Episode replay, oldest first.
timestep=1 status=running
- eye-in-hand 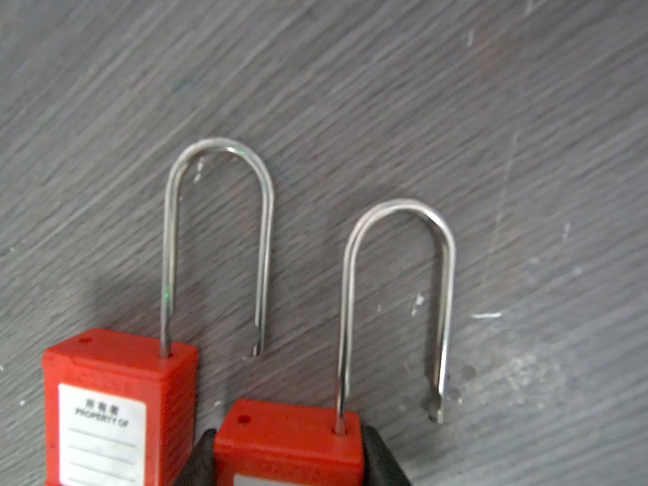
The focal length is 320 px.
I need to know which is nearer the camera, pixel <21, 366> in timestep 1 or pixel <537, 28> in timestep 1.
Pixel <537, 28> in timestep 1.
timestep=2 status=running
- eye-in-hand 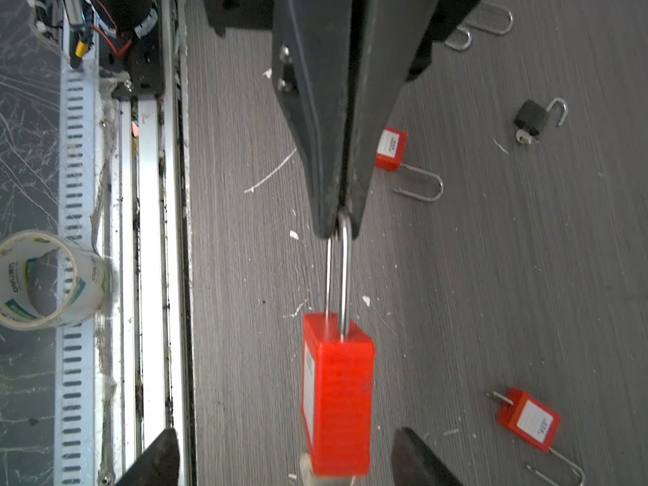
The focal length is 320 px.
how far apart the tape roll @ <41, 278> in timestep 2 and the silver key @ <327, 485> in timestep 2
14.2 in.
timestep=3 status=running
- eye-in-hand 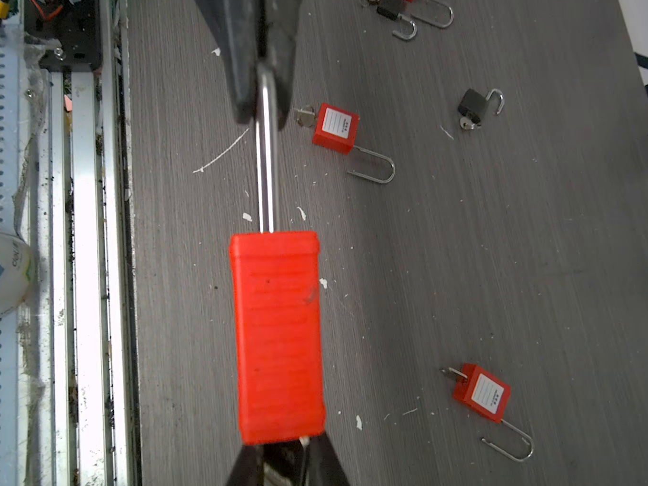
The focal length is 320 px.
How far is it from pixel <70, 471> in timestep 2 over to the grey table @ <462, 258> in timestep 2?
18.1 in.
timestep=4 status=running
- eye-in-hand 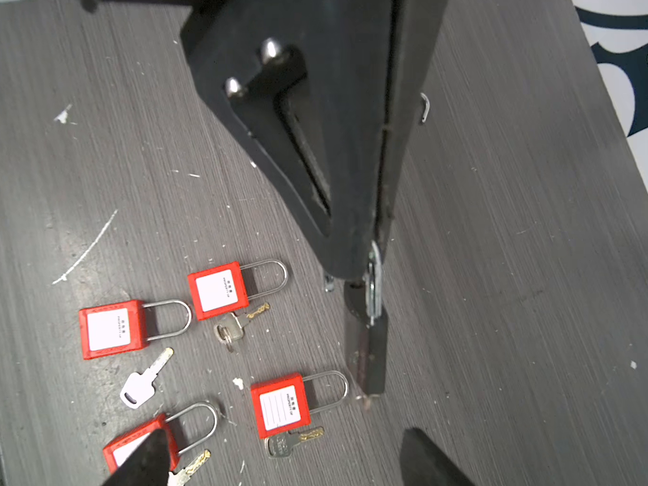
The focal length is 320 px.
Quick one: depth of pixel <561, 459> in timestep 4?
13.5 in.
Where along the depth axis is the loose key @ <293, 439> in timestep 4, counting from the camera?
10.9 in.
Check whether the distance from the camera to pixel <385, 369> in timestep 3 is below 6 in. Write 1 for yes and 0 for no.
0
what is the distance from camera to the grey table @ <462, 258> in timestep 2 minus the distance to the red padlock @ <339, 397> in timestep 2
11.0 in.
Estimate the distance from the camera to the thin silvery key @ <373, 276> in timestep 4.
4.2 in.
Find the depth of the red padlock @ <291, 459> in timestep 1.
2.9 in.
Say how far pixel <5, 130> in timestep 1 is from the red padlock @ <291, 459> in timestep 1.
5.1 in.
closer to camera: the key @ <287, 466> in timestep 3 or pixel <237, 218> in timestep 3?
The key @ <287, 466> in timestep 3.
